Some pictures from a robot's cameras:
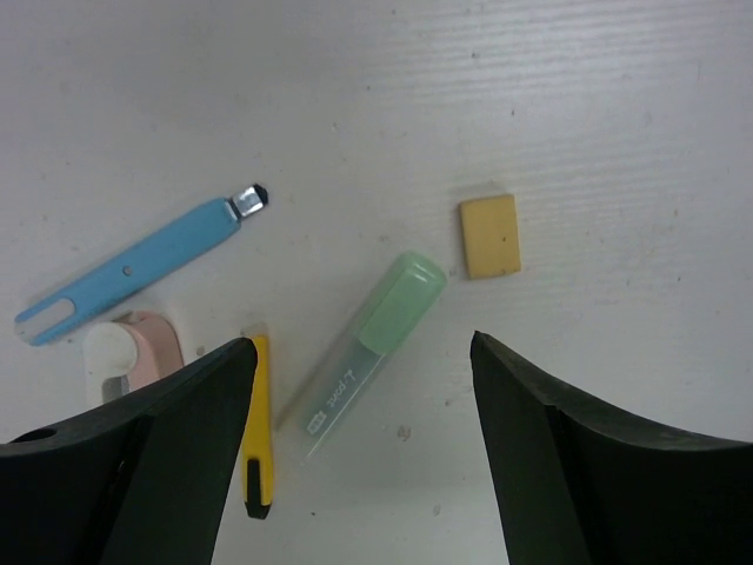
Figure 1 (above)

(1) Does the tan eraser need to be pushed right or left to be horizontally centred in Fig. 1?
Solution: Left.
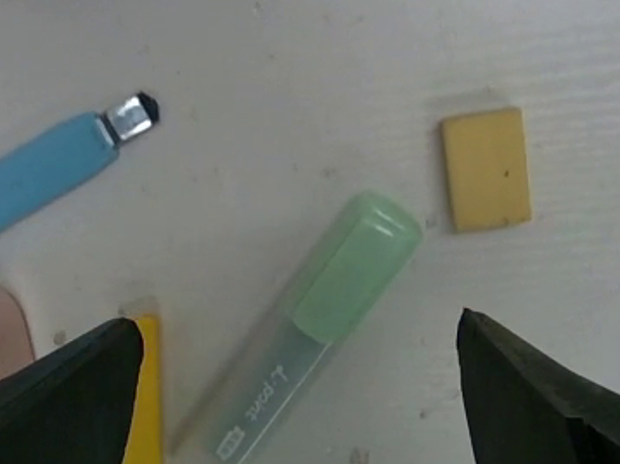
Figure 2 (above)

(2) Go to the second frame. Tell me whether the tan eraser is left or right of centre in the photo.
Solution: Right.
